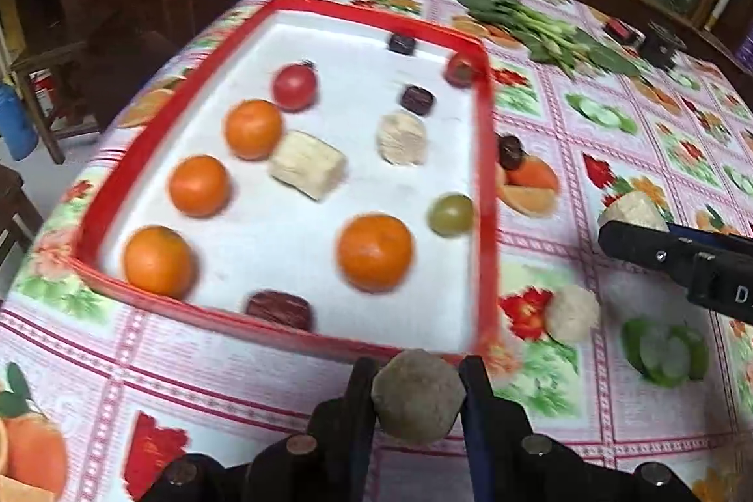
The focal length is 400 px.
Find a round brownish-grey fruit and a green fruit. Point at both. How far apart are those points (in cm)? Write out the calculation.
Round brownish-grey fruit: pixel (418, 396), depth ≈ 9.8 cm
Green fruit: pixel (450, 213), depth ≈ 21.0 cm
Offset across the image ≈ 6.3 cm
Depth offset = 21.0 − 9.8 = 11.2 cm
Straight-line distance = √(offset across the image² + depth offset²) = √(6.3² + 11.2²) = 12.9 cm
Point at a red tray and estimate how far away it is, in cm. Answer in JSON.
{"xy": [490, 206], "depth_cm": 21.1}
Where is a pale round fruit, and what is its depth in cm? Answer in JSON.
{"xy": [573, 314], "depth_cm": 19.1}
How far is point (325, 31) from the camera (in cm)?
31.8
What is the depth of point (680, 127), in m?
0.398
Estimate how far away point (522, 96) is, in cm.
33.1
